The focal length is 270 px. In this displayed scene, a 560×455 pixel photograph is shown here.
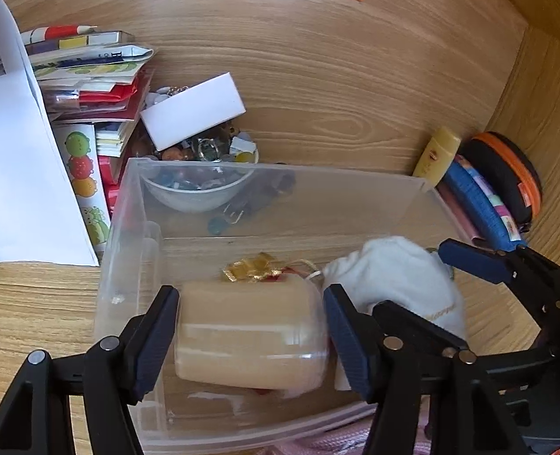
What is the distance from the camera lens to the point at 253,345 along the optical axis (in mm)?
100

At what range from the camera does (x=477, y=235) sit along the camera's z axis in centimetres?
29.7

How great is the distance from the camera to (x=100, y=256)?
182 millimetres

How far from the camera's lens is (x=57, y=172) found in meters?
0.114

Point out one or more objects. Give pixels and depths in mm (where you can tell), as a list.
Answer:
- white box (193,111): 174 mm
- desk (341,81): 260 mm
- translucent tan container (248,332): 102 mm
- clear plastic bin (130,217)
- white bowl (190,196): 189 mm

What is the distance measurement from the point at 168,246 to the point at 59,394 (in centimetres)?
16.3

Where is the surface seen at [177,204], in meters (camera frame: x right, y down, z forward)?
(-0.077, -0.017, 0.193)

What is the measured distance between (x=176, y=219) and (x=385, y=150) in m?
0.290

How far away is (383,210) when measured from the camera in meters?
0.252

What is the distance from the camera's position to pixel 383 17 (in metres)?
0.208

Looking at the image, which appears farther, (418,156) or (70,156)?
(418,156)

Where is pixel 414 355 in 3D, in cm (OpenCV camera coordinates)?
(4.3, 3.9, 7.0)

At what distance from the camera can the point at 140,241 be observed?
0.531 ft

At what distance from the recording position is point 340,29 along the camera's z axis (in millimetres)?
214

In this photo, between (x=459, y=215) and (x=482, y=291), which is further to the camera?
(x=459, y=215)

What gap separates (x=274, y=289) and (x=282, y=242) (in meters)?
0.124

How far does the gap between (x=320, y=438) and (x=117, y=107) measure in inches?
8.36

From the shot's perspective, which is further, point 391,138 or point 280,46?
point 391,138
